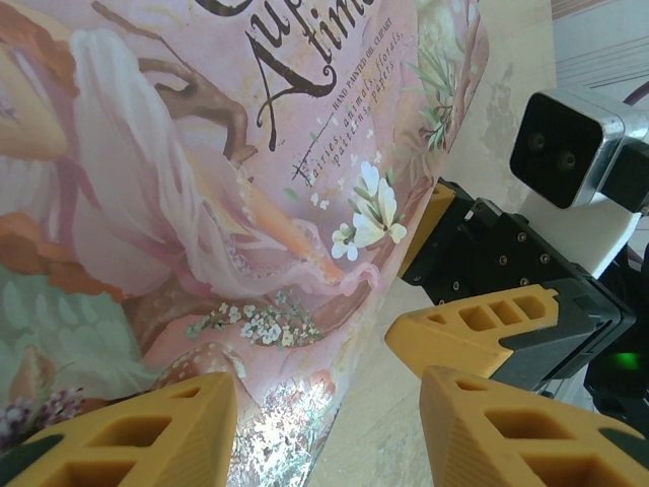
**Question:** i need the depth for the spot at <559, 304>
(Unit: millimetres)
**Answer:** I'd estimate 146 mm.

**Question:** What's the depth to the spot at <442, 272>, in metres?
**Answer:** Close to 0.227 m.

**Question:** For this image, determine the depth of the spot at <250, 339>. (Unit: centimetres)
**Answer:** Maybe 10.5 cm.

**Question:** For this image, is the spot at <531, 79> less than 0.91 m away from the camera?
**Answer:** yes

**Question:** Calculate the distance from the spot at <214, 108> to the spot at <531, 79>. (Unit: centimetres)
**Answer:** About 48.9 cm, straight-line.

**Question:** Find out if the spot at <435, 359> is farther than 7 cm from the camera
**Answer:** yes

